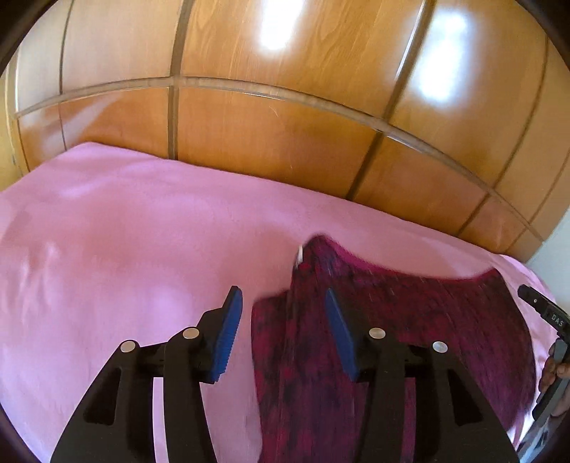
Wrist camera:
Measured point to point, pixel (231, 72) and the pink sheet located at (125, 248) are 13.3 inches apart.
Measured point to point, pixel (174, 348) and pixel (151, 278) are 6.3 inches apart.
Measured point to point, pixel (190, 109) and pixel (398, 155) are 17.0 inches apart.
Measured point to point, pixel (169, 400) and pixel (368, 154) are 18.3 inches apart.
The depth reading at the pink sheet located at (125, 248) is 8.1 inches.
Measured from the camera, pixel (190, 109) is 14.0 inches away.
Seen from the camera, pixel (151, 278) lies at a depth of 7.6 inches.
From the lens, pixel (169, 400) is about 1.7 inches away.
